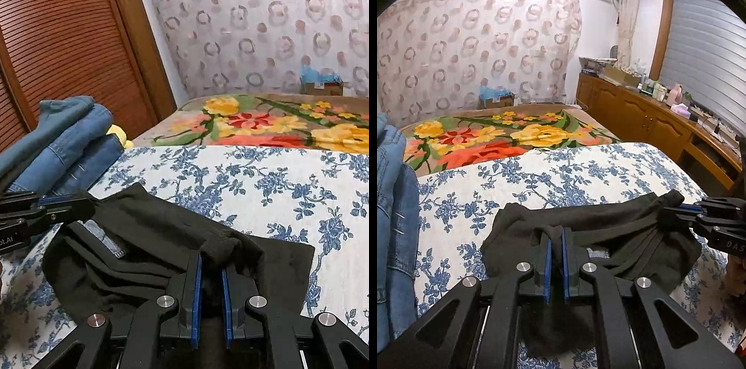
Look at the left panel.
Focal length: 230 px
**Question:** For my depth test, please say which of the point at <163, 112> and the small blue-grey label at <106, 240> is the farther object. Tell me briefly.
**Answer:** Farther: the point at <163, 112>

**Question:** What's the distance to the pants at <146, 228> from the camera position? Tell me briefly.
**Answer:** Approximately 7.0 inches.

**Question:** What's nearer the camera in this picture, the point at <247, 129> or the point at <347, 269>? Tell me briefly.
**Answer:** Pretty sure it's the point at <347, 269>.

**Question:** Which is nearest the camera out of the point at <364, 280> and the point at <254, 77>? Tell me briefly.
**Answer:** Going with the point at <364, 280>.

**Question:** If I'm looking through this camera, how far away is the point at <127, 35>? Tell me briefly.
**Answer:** Around 42.4 inches.

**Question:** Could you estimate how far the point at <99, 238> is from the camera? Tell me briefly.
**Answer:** Somewhere near 7.3 inches.

